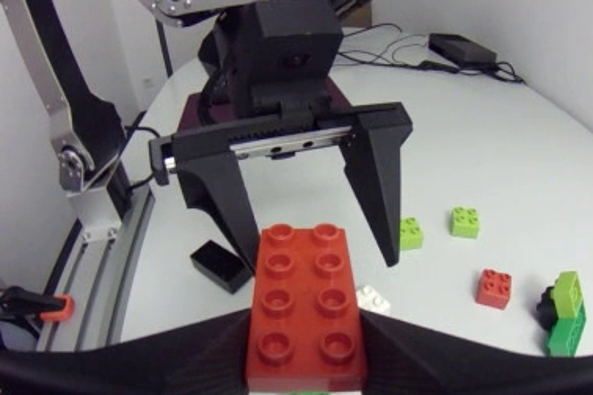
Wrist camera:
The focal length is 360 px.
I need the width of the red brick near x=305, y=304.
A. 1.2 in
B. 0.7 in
A
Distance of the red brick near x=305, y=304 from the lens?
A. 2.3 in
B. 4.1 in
B
